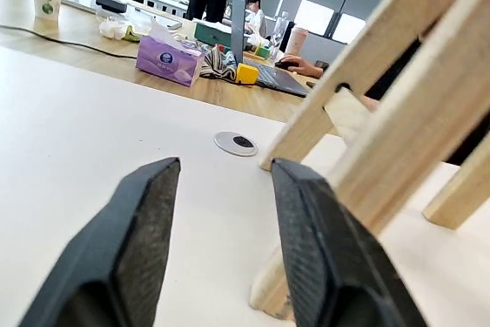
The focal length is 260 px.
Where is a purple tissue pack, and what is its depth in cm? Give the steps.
Location: (175, 63)
Edge pixels: (139, 46), (200, 68)
Span in the image = √((200 - 139)² + (68 - 46)²) = 65 px
Physical span ≈ 12.1 cm
Depth = focal length × physical span / span in the image = 260 × 12.1 / 65 = 48.4 cm
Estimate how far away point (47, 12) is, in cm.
63.0
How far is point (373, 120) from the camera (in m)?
0.130
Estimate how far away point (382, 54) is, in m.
0.235
